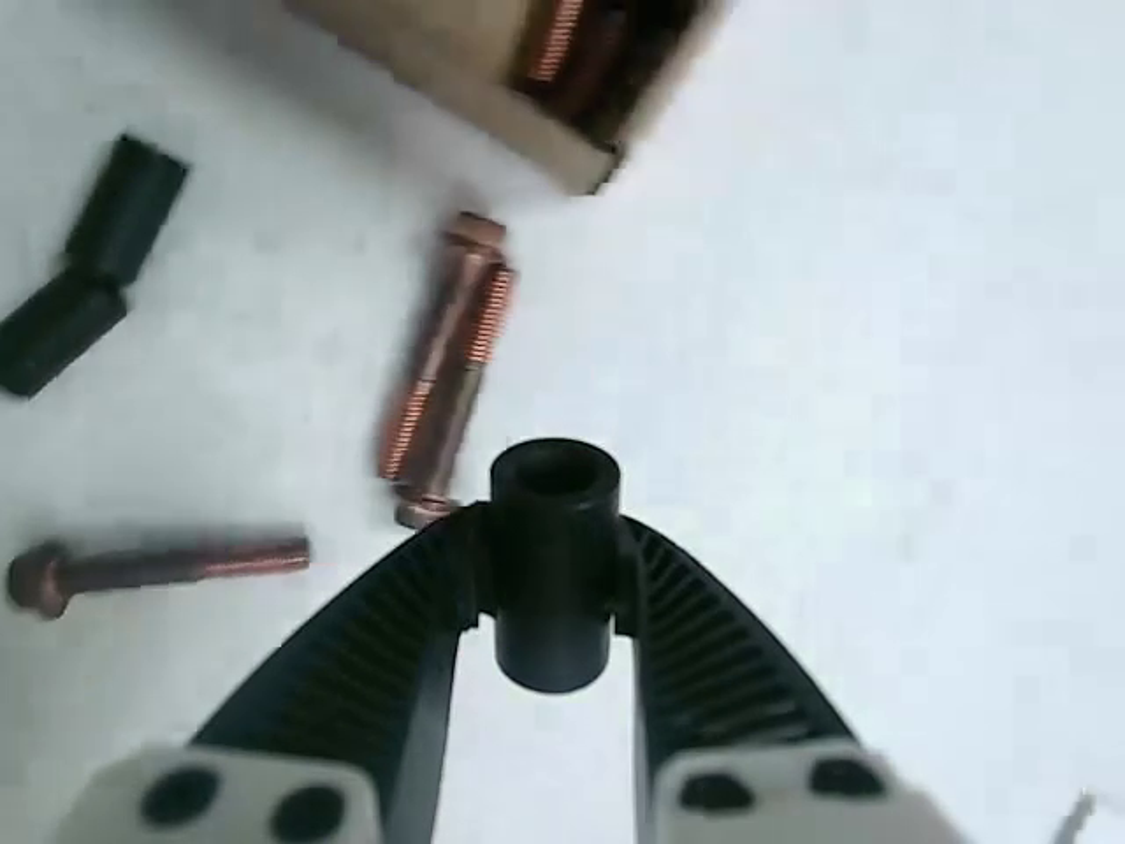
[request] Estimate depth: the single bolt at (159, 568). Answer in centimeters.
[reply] 20.6 cm, roughly.
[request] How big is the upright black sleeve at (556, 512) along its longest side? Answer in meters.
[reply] Looks like 0.043 m.
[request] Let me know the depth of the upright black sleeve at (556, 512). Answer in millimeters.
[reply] It's about 118 mm away.
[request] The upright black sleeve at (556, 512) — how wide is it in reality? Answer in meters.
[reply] About 0.024 m across.
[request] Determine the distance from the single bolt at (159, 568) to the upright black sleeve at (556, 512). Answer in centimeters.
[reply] My estimate is 14.0 cm.
